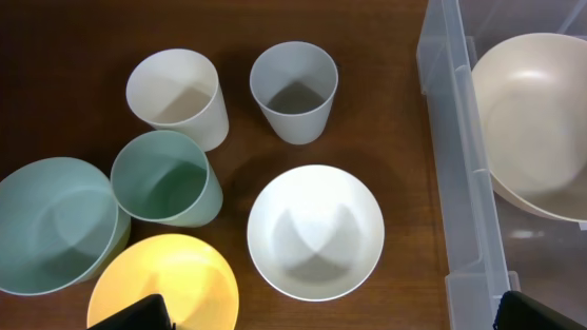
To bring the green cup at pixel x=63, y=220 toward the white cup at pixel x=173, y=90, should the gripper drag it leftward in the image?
no
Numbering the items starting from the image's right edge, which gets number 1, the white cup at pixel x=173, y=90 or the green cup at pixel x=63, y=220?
the white cup
